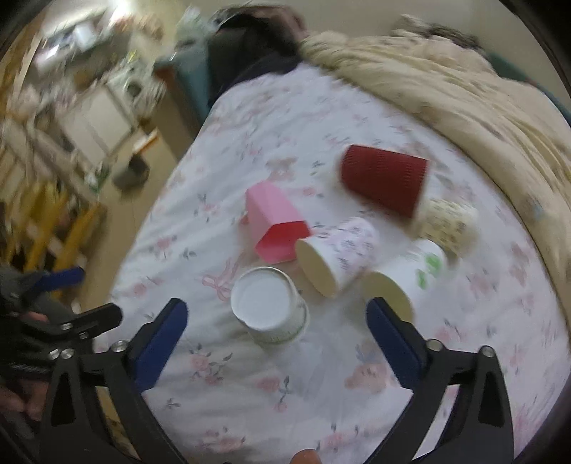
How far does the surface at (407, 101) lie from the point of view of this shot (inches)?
approx. 14.0 inches
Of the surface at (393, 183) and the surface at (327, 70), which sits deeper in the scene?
the surface at (327, 70)
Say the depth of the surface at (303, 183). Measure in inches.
approx. 12.9 inches
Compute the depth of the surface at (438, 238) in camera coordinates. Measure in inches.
approx. 8.3 inches
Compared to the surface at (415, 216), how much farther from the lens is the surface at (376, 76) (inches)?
approx. 6.8 inches
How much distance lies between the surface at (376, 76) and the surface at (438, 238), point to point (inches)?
approx. 18.1 inches
